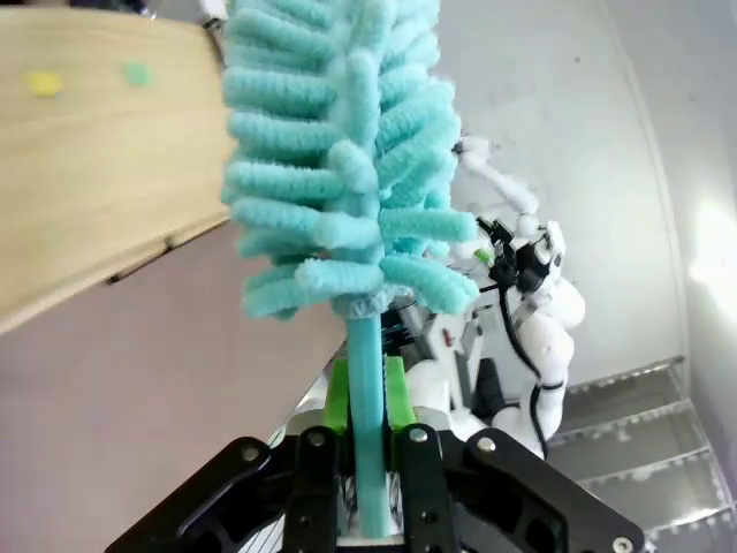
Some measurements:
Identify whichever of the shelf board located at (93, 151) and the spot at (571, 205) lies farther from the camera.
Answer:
the spot at (571, 205)
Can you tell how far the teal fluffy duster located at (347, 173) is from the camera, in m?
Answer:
0.092 m
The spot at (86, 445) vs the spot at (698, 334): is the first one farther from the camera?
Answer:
no
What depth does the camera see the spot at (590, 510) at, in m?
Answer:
0.073 m
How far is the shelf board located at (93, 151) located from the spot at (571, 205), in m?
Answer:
3.507 m
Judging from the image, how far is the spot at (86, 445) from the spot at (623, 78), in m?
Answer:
3.702 m
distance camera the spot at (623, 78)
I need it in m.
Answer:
2.604 m
